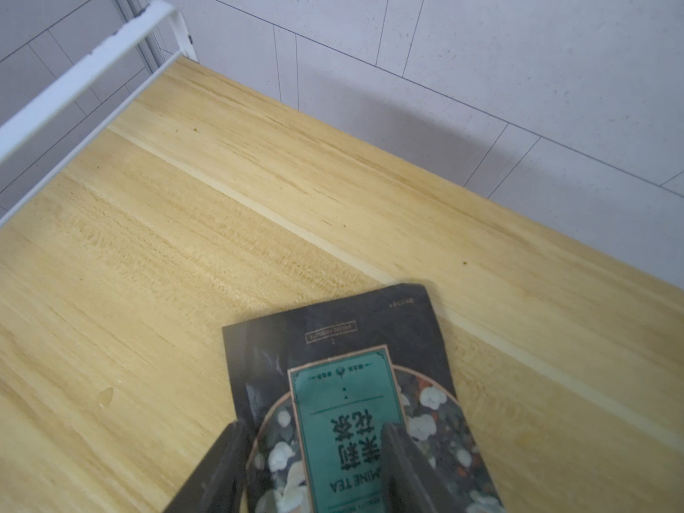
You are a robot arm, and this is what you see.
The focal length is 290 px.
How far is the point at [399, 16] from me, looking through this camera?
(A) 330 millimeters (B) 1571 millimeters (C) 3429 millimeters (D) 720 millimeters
A
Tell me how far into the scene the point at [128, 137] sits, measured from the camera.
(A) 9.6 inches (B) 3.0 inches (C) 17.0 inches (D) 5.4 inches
D
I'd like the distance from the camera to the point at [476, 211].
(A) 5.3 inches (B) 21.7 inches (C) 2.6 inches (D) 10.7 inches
A
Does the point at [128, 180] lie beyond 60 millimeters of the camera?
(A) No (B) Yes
B
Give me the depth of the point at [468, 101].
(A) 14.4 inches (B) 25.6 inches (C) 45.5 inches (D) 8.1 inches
A
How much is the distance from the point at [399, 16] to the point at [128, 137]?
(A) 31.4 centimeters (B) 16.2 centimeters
A
